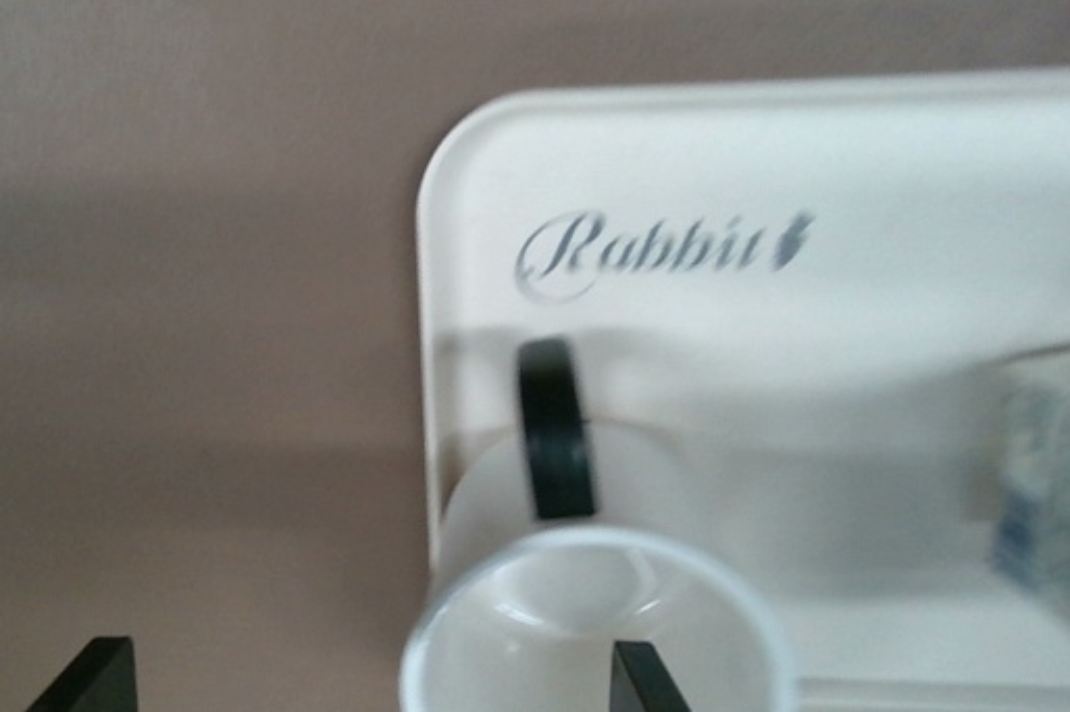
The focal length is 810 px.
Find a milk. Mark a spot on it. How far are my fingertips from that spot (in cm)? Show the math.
Where the fingertips would meet: at (372, 684), depth ≈ 16.4 cm
Milk: at (1041, 498), depth ≈ 22.4 cm
Ahead = object depth − fingertip depth = 22.4 − 16.4 = 6.0 cm
Right of the fingertips ≈ 18.4 cm
Down from the fingertips ≈ -2.9 cm
Distance = √(ahead² + right² + down²) = √(6.0² + 18.4² + (-2.9)²) = 19.6 cm
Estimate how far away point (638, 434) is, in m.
0.264
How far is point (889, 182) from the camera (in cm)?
23.2
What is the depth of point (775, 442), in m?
0.261
